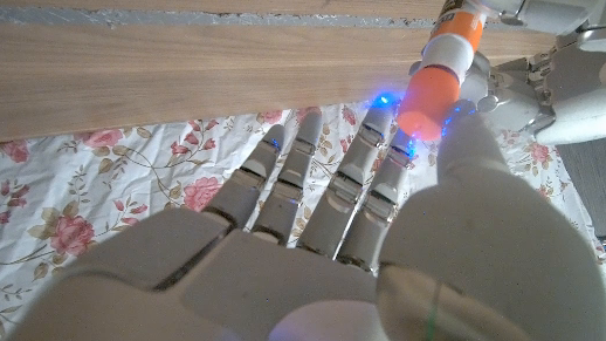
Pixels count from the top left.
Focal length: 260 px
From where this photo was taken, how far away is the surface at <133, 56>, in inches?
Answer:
The surface at <133, 56> is at a depth of 12.4 inches.
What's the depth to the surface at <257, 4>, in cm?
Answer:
The surface at <257, 4> has a depth from the camera of 27.9 centimeters.
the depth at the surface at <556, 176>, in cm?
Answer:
Measured from the camera, the surface at <556, 176> is 72.5 centimeters away.
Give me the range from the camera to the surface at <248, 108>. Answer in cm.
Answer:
The camera is separated from the surface at <248, 108> by 52.0 centimeters.
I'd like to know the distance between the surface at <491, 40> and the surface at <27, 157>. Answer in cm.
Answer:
The Euclidean distance from the surface at <491, 40> to the surface at <27, 157> measures 80.5 centimeters.
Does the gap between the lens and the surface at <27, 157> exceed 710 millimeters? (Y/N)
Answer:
N.
